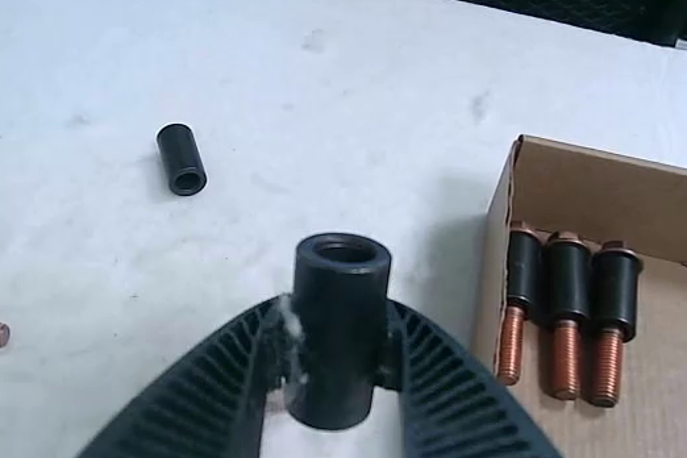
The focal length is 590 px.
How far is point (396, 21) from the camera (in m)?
0.40
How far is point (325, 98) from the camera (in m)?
0.34
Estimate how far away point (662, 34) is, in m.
0.57
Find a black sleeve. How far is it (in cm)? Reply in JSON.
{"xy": [341, 323], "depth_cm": 12.3}
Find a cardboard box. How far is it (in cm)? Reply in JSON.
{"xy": [660, 204], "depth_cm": 25.5}
